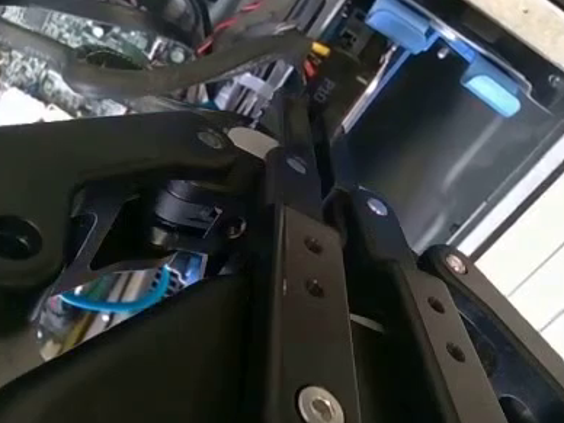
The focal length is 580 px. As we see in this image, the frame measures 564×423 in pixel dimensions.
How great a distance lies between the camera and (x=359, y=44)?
0.520ft

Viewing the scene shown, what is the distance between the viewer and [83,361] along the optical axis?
68 mm

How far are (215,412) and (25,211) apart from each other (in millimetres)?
36

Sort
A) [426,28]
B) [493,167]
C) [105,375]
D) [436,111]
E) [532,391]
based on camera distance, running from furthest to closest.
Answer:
[436,111] → [493,167] → [426,28] → [532,391] → [105,375]

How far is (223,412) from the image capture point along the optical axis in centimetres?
7.2

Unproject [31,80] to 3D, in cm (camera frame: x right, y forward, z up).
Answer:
(-13.5, 30.4, 7.1)

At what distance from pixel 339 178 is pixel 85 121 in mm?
62

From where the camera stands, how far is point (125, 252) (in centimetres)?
10.5

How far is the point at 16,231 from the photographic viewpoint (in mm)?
75

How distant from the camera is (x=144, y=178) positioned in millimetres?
99

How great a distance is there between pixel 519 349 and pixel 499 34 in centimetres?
8.3

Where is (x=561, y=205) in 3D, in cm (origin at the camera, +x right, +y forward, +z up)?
(16.4, 33.8, 0.4)

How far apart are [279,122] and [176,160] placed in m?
0.045

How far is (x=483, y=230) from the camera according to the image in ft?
0.550

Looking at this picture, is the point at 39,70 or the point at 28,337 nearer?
the point at 28,337

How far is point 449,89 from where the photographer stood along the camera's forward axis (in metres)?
0.231

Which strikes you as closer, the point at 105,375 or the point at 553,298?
the point at 105,375
